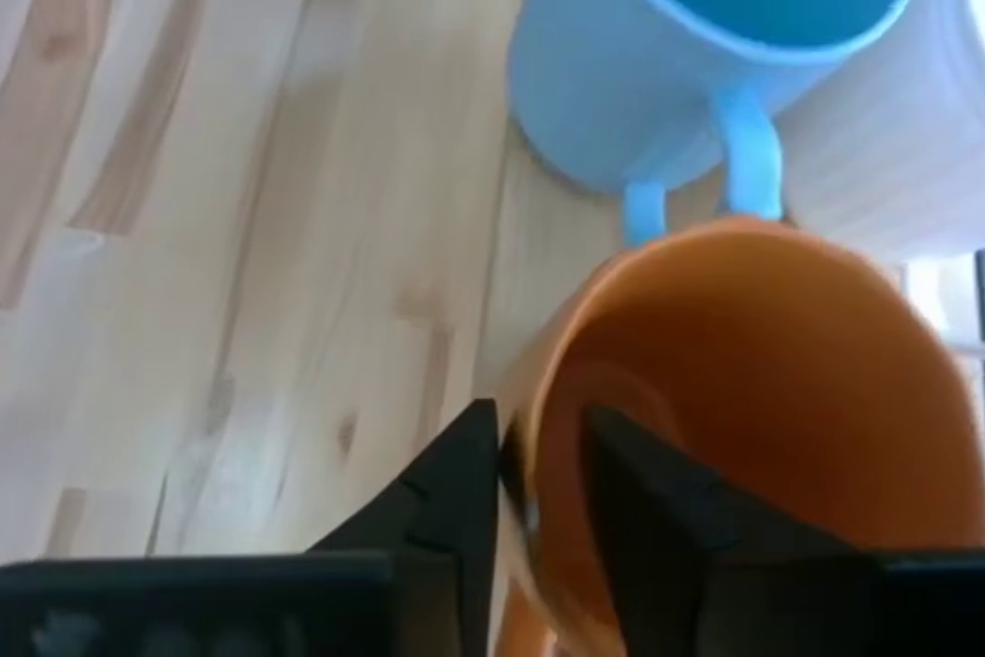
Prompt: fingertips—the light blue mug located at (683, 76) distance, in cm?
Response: approx. 8.5 cm

